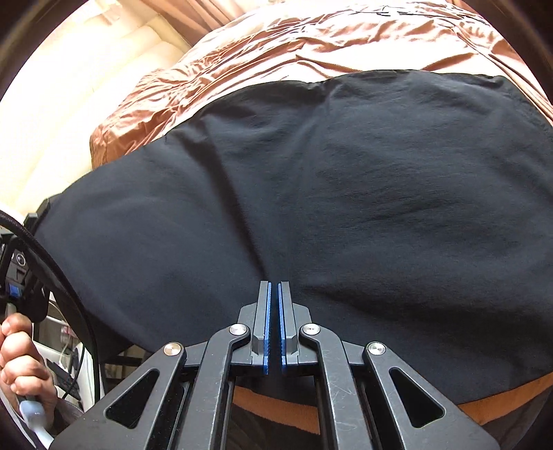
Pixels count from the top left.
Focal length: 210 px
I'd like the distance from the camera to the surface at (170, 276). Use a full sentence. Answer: Looking through the camera, the surface at (170, 276) is about 131 mm away.
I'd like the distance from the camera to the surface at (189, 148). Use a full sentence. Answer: Looking through the camera, the surface at (189, 148) is about 199 mm away.
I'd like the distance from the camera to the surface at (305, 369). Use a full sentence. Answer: Looking through the camera, the surface at (305, 369) is about 65 mm away.
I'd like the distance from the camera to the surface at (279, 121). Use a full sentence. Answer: Looking through the camera, the surface at (279, 121) is about 186 mm away.
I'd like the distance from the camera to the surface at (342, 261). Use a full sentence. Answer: Looking through the camera, the surface at (342, 261) is about 114 mm away.
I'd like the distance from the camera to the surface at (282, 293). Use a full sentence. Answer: Looking through the camera, the surface at (282, 293) is about 103 mm away.
